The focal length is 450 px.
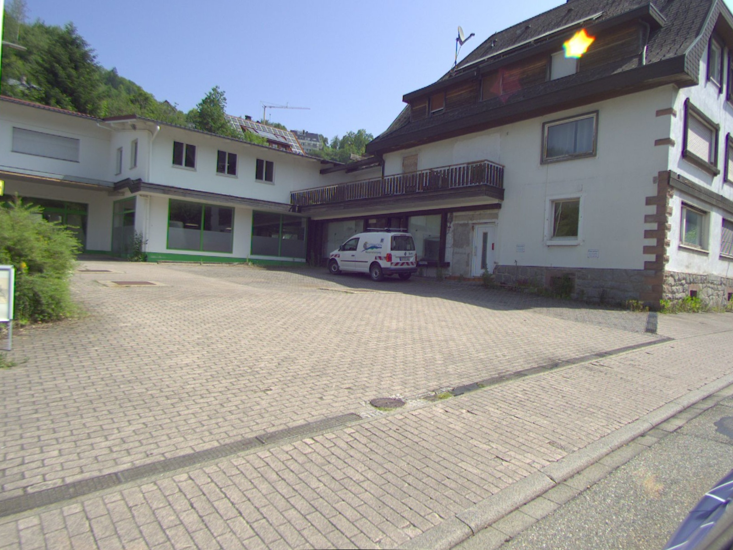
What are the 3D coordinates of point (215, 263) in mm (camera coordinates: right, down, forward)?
(-7475, -552, 22332)

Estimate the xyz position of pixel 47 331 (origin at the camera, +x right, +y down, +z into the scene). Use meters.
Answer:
(-4.33, 0.74, 6.08)

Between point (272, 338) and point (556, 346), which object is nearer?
point (272, 338)

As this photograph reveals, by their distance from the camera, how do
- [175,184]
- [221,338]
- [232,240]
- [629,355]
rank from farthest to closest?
1. [232,240]
2. [175,184]
3. [629,355]
4. [221,338]

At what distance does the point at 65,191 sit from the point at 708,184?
2944 centimetres

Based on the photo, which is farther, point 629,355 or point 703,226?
point 703,226

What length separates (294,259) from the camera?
25011mm

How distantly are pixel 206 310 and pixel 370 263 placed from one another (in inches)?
386

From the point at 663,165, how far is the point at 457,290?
6.87 m

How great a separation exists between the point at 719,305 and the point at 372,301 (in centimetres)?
1343

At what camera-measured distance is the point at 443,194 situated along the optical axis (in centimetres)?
1801

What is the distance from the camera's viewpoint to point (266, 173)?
2613cm

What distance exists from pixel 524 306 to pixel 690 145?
732cm

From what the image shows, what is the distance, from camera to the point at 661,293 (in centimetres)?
1335

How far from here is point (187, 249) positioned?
22425 millimetres

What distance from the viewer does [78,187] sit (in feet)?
78.3

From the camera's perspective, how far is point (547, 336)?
8636 millimetres

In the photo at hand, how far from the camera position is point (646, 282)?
44.9ft

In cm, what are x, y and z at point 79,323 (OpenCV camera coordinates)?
(-425, 69, 661)

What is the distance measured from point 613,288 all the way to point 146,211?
1952cm

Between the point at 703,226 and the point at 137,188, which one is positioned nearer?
the point at 703,226

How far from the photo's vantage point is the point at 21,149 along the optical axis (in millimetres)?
23230

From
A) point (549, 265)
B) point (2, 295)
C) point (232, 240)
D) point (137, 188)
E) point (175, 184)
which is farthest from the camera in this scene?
point (232, 240)
